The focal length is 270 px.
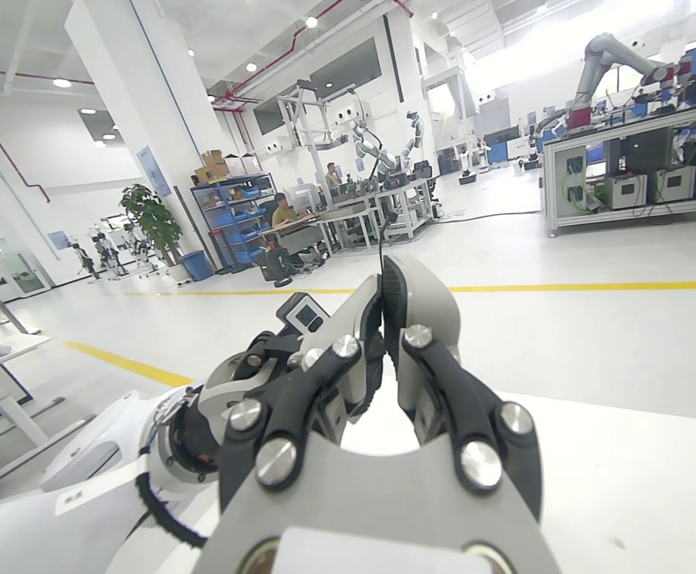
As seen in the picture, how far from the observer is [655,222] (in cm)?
209.0

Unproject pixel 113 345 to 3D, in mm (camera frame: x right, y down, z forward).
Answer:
(-2599, 638, 3460)

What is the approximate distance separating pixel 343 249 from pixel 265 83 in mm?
5256

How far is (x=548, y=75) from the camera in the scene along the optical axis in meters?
4.670

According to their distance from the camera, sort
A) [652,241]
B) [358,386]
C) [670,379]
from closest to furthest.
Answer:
[358,386] < [670,379] < [652,241]

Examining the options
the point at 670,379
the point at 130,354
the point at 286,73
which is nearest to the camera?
the point at 670,379

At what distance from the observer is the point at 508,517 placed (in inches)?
2.05

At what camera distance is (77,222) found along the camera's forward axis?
21.422ft

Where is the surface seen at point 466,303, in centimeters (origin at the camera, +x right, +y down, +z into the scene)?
(94.0, 12.6, 202.0)

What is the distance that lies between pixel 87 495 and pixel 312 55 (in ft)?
26.405

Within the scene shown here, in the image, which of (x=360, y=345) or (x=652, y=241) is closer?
(x=360, y=345)

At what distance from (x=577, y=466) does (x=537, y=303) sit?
172.9cm

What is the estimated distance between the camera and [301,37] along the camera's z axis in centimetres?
566.5

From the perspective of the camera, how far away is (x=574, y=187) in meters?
2.320

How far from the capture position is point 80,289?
21.880 ft

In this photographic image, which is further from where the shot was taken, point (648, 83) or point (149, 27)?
point (149, 27)

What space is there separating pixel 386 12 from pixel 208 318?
21.623ft

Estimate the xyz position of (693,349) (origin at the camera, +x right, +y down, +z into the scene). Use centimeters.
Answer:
(160.0, 29.2, 106.7)

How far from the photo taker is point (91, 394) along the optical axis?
255.2 cm

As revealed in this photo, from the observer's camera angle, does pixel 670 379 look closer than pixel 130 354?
Yes

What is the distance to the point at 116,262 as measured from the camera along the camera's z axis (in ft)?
22.052

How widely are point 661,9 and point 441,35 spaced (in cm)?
385.8

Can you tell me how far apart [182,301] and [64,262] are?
441.1 cm
